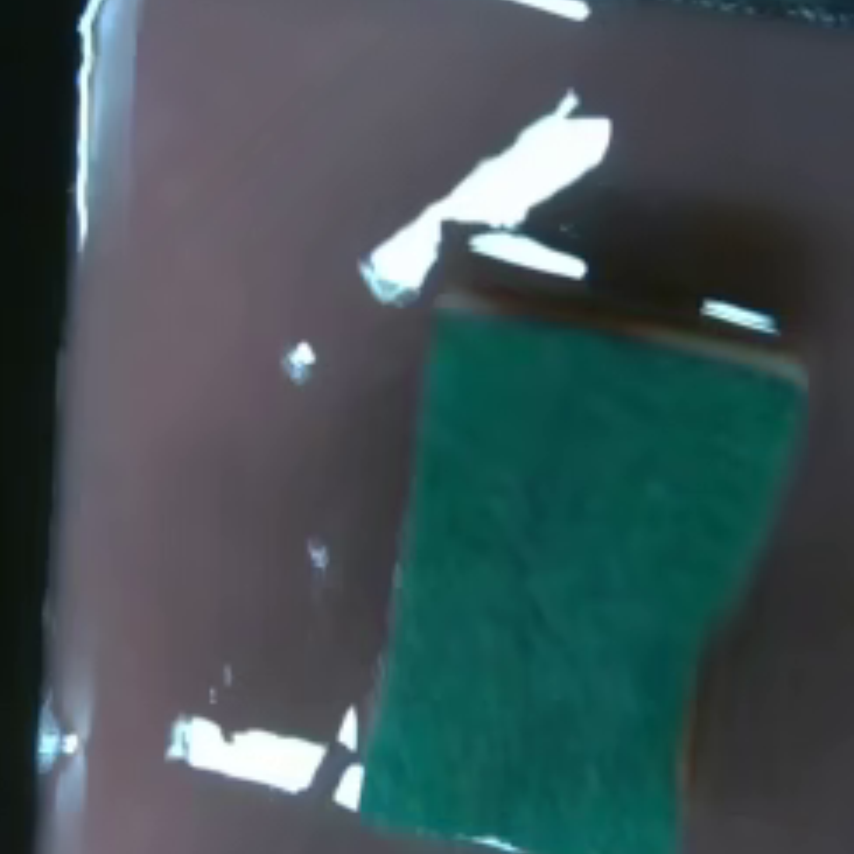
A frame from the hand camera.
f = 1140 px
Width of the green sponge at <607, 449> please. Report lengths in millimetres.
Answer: 50 mm
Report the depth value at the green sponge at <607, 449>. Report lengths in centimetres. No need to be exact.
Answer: 18 cm
